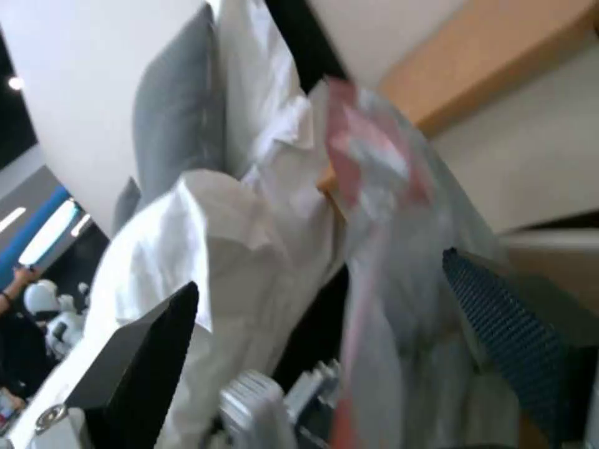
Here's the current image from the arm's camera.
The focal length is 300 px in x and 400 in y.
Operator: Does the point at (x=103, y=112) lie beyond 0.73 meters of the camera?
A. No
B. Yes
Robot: B
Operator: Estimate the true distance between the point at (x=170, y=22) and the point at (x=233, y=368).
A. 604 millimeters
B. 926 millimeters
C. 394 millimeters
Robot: B
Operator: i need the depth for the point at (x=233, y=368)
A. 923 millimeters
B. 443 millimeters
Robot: B
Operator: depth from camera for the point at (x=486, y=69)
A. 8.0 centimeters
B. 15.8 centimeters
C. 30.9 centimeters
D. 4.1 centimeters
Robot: C
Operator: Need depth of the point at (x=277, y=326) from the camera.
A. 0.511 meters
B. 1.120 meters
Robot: A
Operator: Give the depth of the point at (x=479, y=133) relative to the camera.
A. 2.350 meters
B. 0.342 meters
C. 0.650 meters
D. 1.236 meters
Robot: B
